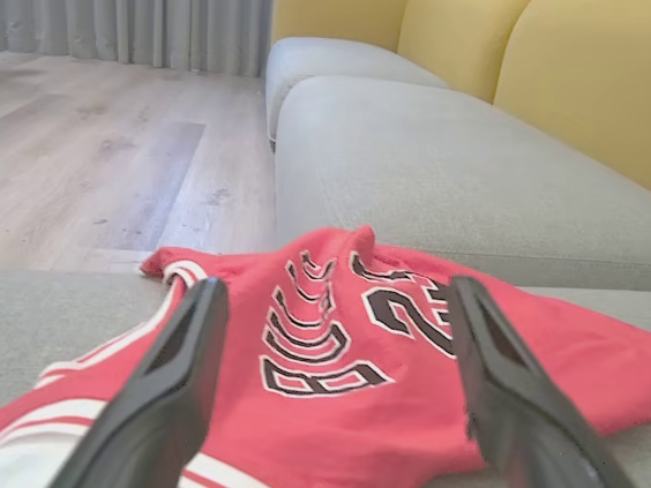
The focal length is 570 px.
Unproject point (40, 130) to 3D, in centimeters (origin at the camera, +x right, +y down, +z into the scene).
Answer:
(-96.9, -38.6, 193.0)

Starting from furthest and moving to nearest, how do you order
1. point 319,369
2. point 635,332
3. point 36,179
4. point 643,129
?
point 36,179, point 643,129, point 635,332, point 319,369

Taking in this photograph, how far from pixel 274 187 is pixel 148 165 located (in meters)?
0.397

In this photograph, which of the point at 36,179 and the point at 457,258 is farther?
the point at 36,179

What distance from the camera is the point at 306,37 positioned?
2474mm

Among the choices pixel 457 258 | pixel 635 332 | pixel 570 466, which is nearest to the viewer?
pixel 570 466

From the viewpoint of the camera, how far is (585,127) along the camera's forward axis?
1.155 m

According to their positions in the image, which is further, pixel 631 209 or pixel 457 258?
pixel 631 209

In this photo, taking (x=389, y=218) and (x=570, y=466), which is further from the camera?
(x=389, y=218)

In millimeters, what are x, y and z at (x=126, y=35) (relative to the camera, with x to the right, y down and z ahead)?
(-1171, -1232, 3339)

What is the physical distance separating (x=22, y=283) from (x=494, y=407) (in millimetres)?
362

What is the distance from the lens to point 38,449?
7.91 inches

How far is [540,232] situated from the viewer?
64.9cm

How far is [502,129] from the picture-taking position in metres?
1.095

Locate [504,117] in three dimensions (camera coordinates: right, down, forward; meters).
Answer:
(0.414, -0.292, 1.295)

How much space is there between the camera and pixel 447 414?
262mm

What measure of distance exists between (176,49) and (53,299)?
3.365m

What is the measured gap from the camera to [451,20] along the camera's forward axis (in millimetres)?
1964

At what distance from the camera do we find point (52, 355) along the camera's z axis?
0.981 feet

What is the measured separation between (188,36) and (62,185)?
2168mm

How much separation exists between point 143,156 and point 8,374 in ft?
5.336

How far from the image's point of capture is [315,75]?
1.628 metres

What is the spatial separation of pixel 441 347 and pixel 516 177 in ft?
1.713
